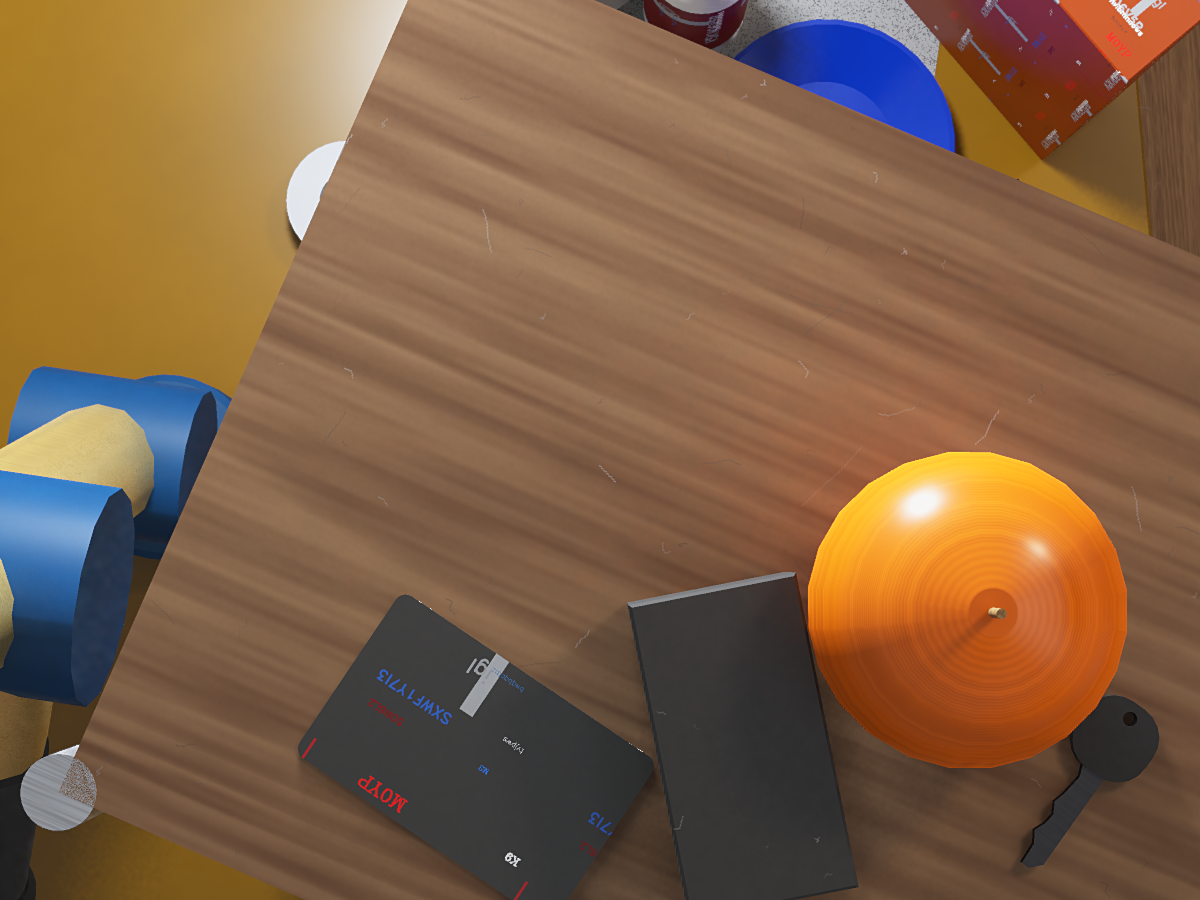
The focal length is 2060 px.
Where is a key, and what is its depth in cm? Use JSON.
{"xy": [1098, 762], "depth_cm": 56.9}
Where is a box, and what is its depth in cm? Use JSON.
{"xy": [742, 741], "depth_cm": 53.8}
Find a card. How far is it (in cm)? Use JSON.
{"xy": [475, 755], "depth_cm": 57.2}
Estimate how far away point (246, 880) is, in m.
1.196
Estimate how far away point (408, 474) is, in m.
0.577
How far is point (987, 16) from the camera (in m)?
1.120
